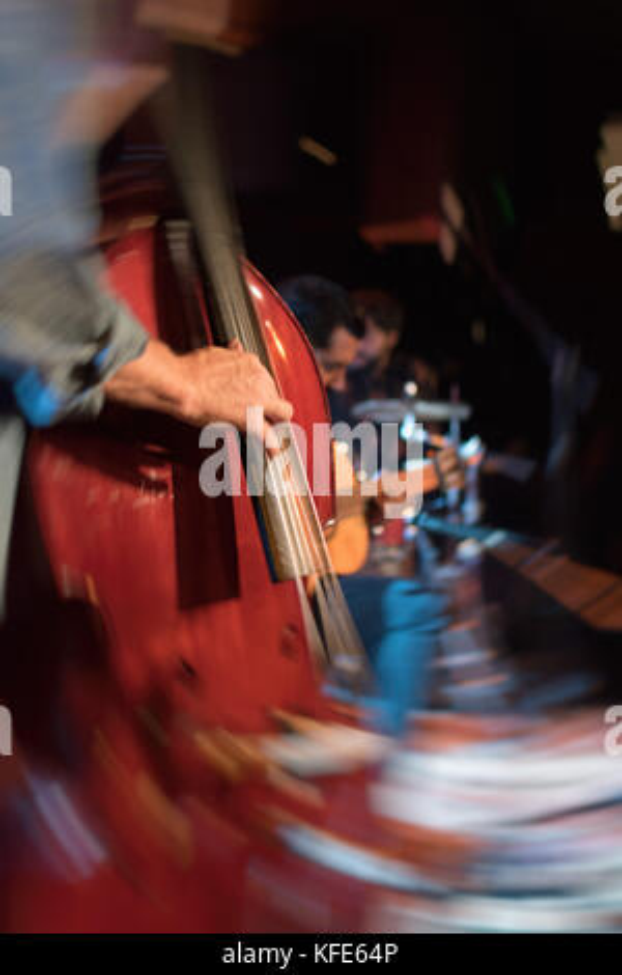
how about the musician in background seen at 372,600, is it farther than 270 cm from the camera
Nope.
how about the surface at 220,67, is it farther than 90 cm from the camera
Yep.
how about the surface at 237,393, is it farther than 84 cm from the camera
Yep.
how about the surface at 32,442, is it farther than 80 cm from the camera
Yep.
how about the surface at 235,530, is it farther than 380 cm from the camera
Nope.
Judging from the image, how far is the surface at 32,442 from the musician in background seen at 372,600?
About 34.9 in.
